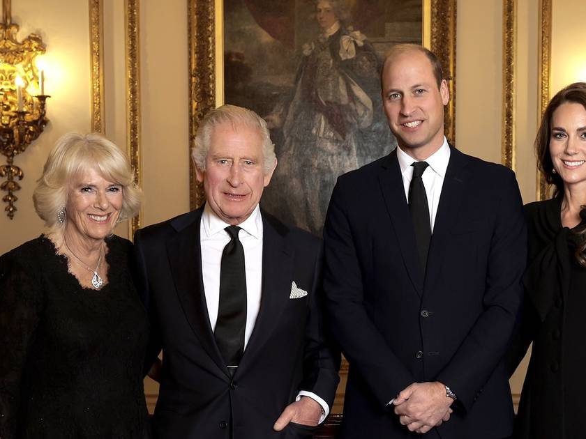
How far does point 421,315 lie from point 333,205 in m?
0.52

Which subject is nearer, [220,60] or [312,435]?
[312,435]

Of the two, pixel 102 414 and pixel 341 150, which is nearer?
pixel 102 414

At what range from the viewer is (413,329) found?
2.30 metres

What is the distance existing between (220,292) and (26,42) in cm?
374

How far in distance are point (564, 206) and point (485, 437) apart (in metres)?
0.86

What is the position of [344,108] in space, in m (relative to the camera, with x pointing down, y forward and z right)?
(-0.84, 5.40, 0.39)

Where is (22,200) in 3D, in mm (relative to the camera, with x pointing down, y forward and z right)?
(-144, 5448, -2031)

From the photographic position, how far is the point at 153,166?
5505 millimetres

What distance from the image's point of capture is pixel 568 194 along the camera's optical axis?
8.20 feet

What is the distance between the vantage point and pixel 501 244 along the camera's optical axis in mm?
2329

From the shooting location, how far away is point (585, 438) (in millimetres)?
2235

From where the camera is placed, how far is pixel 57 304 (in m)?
2.24

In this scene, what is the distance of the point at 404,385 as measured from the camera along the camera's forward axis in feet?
7.27

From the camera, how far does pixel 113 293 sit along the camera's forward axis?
93.7 inches

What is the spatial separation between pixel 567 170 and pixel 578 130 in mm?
142

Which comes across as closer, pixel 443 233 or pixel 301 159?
pixel 443 233

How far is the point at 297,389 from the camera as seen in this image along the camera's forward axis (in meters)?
2.39

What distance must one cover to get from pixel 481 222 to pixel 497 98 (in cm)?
334

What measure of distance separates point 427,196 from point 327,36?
3.23m

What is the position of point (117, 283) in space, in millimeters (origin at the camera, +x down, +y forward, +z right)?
(214, 2420, -588)
